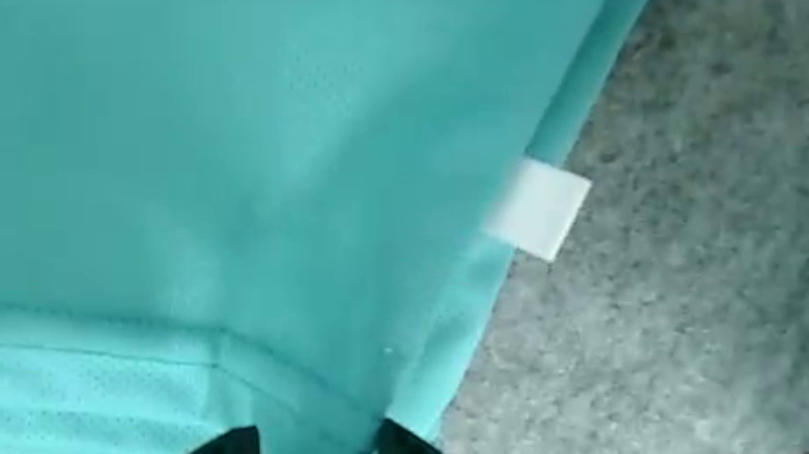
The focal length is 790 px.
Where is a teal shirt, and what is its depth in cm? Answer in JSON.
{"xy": [97, 156], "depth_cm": 12.0}
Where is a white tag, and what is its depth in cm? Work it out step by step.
Position in the image: (536, 212)
Edges: (515, 248), (555, 167)
Size in pixels = √((555 - 515)² + (248 - 167)²) = 90 px
Physical size ≈ 1.4 cm
Distance = focal length · physical size / size in pixels = 790 · 1.4 / 90 = 12.3 cm
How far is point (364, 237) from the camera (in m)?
0.127
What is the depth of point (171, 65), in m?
0.116
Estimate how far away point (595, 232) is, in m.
0.150
